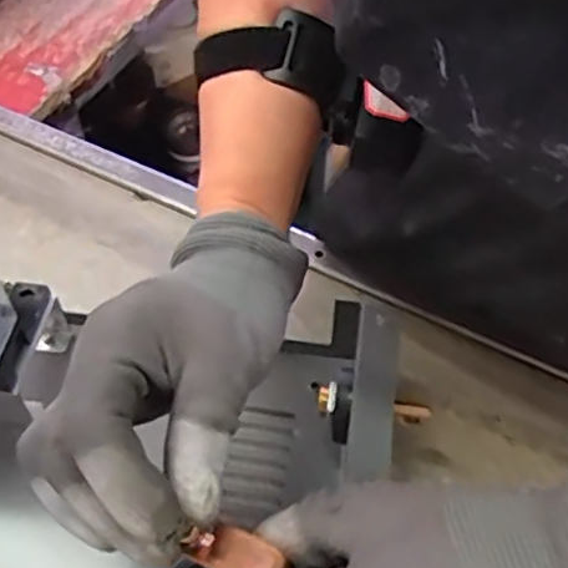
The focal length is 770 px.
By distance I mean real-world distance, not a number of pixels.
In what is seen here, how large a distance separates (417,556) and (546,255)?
14.0cm

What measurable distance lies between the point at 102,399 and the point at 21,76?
0.484 m

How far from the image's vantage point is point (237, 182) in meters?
0.324

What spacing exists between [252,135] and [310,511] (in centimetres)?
15.6

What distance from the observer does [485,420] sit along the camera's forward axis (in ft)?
1.478

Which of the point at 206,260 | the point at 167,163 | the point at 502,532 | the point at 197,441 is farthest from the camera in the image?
the point at 167,163

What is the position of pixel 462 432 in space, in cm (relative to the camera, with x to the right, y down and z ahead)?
(10.1, 8.3, 44.7)

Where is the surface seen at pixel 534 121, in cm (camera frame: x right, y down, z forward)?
(6.7, -4.4, 20.5)

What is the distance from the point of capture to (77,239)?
1.738ft

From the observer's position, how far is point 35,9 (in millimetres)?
723

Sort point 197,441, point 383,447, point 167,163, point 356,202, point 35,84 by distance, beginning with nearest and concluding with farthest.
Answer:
1. point 197,441
2. point 383,447
3. point 356,202
4. point 35,84
5. point 167,163

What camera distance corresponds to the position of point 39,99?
2.067ft

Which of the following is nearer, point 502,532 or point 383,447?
point 502,532

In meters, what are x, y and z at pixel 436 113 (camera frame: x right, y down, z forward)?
(0.045, -0.050, 0.225)

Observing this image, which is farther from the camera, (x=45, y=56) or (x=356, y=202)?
(x=45, y=56)

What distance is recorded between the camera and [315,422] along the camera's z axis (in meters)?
0.438

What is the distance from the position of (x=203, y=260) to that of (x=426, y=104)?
120 mm

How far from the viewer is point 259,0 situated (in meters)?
0.341

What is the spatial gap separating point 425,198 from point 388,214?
0.110 ft

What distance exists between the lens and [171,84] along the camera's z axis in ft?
3.778

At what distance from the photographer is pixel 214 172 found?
33.3 cm

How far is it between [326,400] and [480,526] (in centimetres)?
15.9

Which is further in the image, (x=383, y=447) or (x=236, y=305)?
(x=383, y=447)
